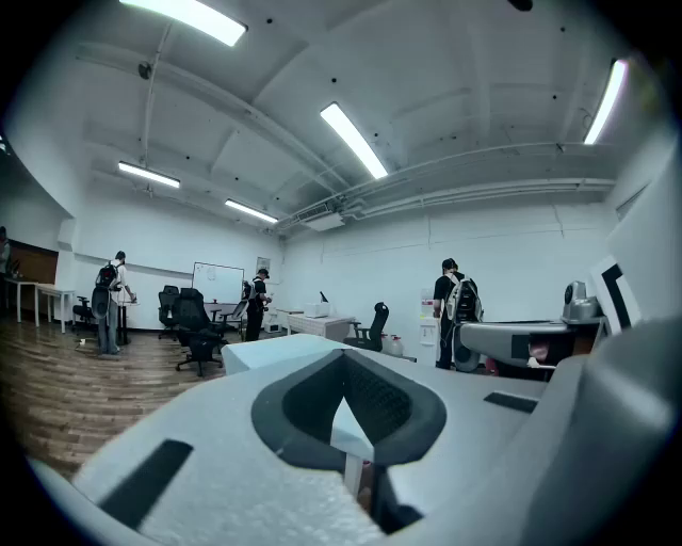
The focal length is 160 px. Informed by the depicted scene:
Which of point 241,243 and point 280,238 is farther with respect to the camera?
point 280,238

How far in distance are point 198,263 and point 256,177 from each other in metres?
2.245

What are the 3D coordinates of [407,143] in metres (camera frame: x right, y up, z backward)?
(1.155, 2.151, -2.198)

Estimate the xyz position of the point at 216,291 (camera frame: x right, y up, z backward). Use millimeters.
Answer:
(-2785, -491, -3138)

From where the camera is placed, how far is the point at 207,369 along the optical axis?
65.69 inches

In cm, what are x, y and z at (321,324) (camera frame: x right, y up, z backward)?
(-29.3, -88.3, -251.6)

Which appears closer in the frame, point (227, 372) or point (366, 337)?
point (227, 372)

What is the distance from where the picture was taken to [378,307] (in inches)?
99.50

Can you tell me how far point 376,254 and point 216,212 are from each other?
3.867 m

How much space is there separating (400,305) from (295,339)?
6.684 ft

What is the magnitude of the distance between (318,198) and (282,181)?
0.913 m

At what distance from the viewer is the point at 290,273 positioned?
4772 mm

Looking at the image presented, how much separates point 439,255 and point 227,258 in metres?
4.764

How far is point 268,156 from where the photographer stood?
2.303 metres

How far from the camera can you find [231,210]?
135.85 inches

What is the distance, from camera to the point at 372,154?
162.9cm

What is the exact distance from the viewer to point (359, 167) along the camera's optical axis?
2726 mm

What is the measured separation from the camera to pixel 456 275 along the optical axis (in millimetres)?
1571

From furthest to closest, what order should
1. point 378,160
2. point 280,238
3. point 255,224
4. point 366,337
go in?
point 280,238
point 255,224
point 366,337
point 378,160

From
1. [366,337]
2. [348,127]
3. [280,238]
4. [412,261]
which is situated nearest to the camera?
[348,127]

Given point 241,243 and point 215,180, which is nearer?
point 215,180

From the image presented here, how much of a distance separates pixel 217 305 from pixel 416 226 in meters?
4.512

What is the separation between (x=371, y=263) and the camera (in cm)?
329.8
